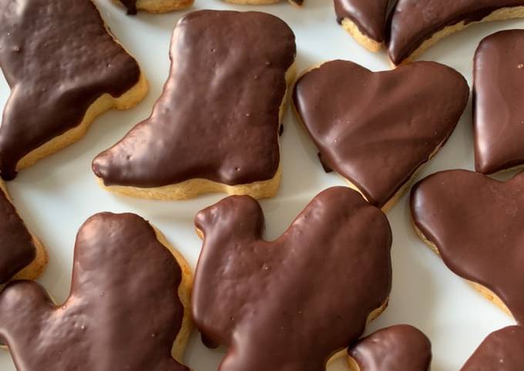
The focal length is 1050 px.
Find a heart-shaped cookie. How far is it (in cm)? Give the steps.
Position in the image: (379, 121)
Endpoints: (305, 125), (461, 113)
Size in pixels = sqrt((461 - 305)^2 + (125 - 113)^2) = 156 px
True size: about 4.5 cm
Distance = focal length * true size / size in pixels = 1050 * 4.5 / 156 = 30.3 cm
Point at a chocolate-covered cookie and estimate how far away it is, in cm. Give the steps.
Position in the image: (211, 113)
Endpoints: (151, 196), (277, 19)
Size in pixels = sqrt((277 - 151)^2 + (196 - 19)^2) = 217 px
True size: about 6.2 cm
Distance = focal length * true size / size in pixels = 1050 * 6.2 / 217 = 30.0 cm
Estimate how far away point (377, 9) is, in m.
0.31
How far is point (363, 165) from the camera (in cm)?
29.9
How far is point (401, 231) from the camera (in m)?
0.30
